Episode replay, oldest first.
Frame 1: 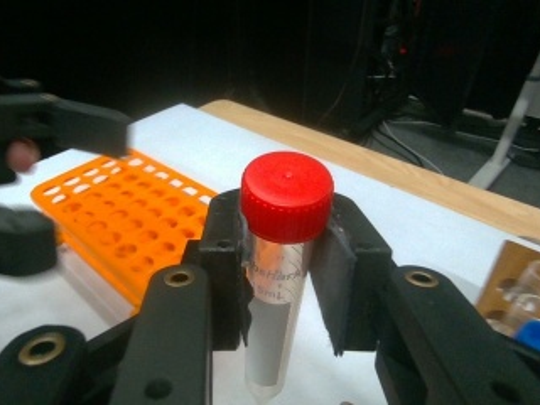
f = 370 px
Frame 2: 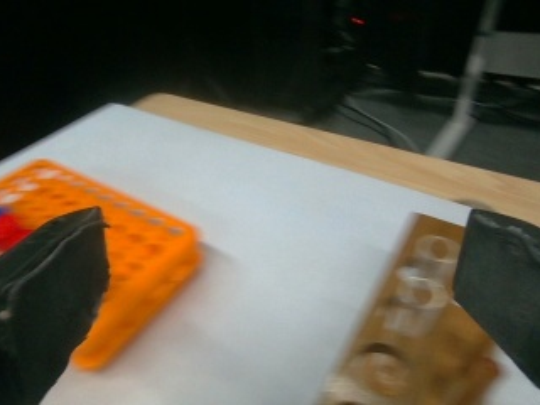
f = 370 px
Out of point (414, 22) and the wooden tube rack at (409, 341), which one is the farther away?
point (414, 22)
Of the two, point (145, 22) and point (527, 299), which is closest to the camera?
point (527, 299)
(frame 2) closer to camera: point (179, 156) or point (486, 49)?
point (179, 156)
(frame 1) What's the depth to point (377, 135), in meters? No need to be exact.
1.9 m
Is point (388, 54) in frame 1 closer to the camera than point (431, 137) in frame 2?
nope
